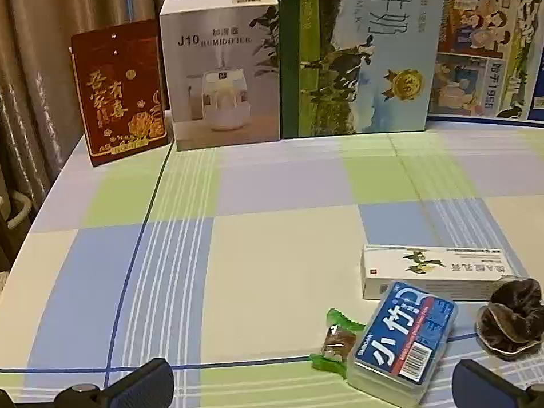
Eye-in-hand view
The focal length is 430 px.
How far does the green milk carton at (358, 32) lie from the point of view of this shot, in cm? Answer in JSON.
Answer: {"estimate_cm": 45.3}
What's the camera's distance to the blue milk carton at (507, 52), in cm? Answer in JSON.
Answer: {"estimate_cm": 52.6}
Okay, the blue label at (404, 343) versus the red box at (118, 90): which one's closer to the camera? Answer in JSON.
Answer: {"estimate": "blue label"}
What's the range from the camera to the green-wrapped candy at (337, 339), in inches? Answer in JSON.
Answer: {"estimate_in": 11.7}
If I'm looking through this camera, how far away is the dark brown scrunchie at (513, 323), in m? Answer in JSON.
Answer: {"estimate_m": 0.291}
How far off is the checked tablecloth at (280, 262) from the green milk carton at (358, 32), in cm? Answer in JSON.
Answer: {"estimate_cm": 29.2}
